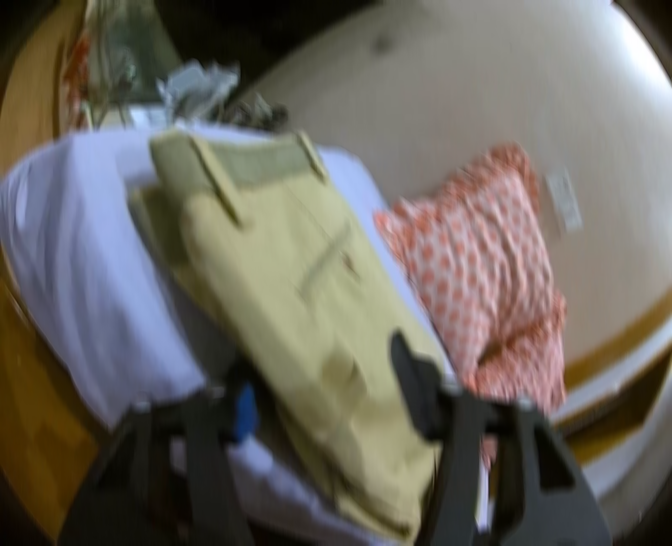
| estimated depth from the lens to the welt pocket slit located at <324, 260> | 16.2 cm |
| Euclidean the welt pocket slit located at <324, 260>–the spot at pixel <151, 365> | 11.5 cm |
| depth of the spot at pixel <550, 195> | 49.1 cm |
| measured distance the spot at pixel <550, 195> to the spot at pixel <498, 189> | 20.8 cm |
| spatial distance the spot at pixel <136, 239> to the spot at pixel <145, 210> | 1.2 cm |
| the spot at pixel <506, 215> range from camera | 48.1 cm |
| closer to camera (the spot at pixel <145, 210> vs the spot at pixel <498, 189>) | the spot at pixel <145, 210> |
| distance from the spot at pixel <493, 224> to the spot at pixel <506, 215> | 4.6 cm |
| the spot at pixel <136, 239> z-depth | 8.1 cm |
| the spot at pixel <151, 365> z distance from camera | 7.6 cm |
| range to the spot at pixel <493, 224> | 48.1 cm |
